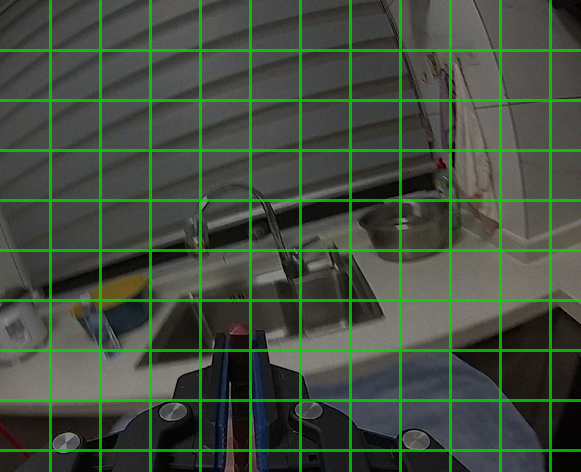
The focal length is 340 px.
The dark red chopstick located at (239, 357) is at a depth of 0.10m.
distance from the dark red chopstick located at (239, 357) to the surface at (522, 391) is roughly 0.84m
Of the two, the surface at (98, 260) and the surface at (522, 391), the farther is the surface at (98, 260).
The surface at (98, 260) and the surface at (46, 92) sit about 0.70m from each other.
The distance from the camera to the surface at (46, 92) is 0.99m.
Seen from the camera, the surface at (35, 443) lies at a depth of 0.67m.
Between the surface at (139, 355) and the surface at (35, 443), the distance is 0.49m.
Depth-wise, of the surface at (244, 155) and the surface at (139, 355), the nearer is the surface at (139, 355).
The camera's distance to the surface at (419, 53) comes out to 0.91m.
